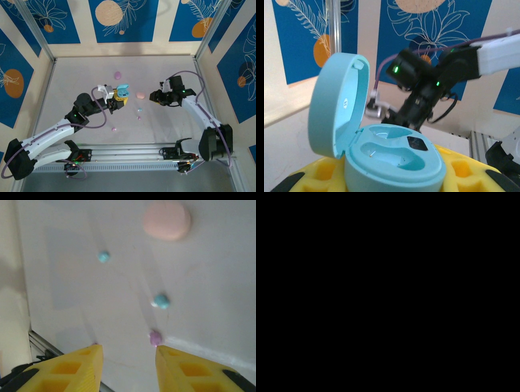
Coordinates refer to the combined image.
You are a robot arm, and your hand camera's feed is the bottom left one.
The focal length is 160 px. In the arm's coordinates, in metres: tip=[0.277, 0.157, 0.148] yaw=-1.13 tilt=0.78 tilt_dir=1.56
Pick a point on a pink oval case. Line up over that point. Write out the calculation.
Pink oval case: at (167, 220)
Where the gripper would land: (201, 311)
Offset right in the image ≈ -0.037 m
Offset up in the image ≈ 0.106 m
Image right, in the arm's axes = (cos(yaw), sin(yaw)) = (cos(-1.13), sin(-1.13)) = (0.427, -0.904)
Image up, in the arm's axes = (-sin(yaw), cos(yaw)) = (0.904, 0.427)
Move = offset right × image right + offset up × image up = -0.037 × (0.427, -0.904) + 0.106 × (0.904, 0.427) = (0.080, 0.079) m
Target = tip + move = (0.277, 0.157) + (0.080, 0.079) = (0.357, 0.236) m
Length of the move = √(0.080² + 0.079²) = 0.112 m
Lined up before the move (within 0.02 m)? 0.112 ≥ 0.02, so no
